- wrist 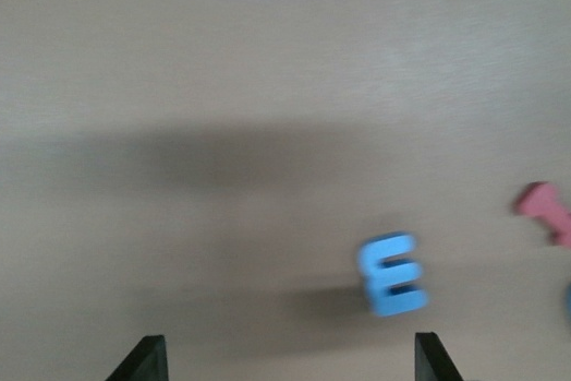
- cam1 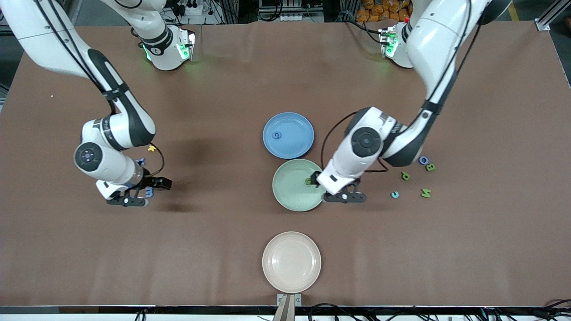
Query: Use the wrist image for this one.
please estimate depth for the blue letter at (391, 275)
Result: The depth is 195 millimeters.
